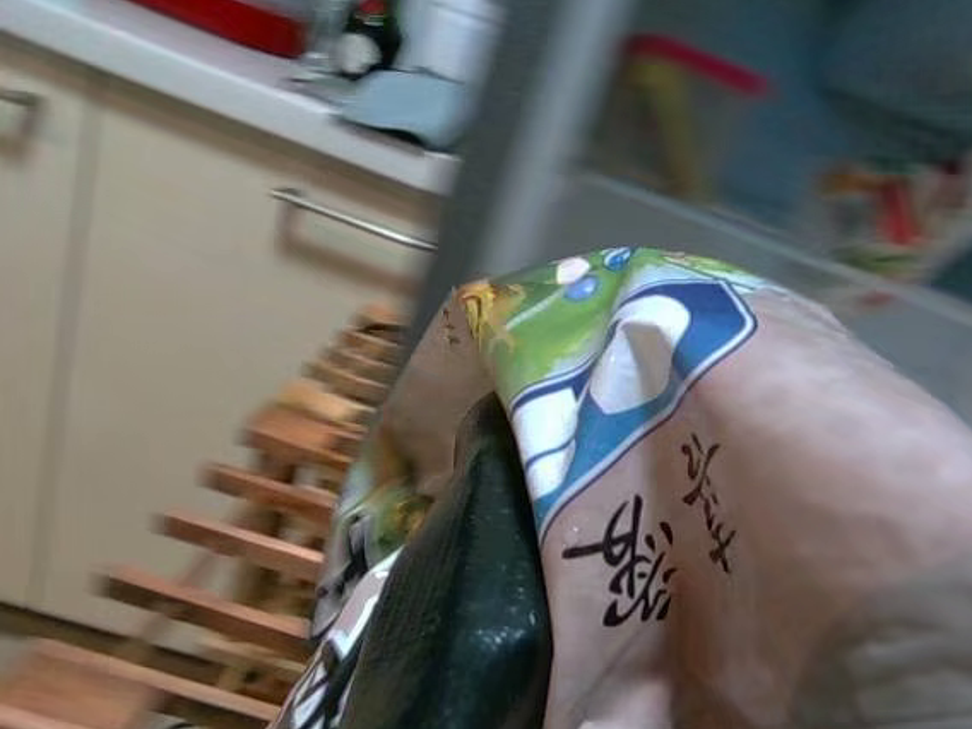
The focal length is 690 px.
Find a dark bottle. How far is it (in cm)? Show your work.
Position in the image: (370, 40)
Endpoints: (349, 12), (400, 31)
Size in the image = √((400 - 349)² + (31 - 12)²) = 54 px
Real size ≈ 7.5 cm
Distance from the camera = focal length × real size / size in the image = 690 × 7.5 / 54 = 95.8 cm
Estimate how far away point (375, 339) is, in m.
0.642
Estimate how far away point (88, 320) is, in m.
0.733
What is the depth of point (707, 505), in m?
0.061
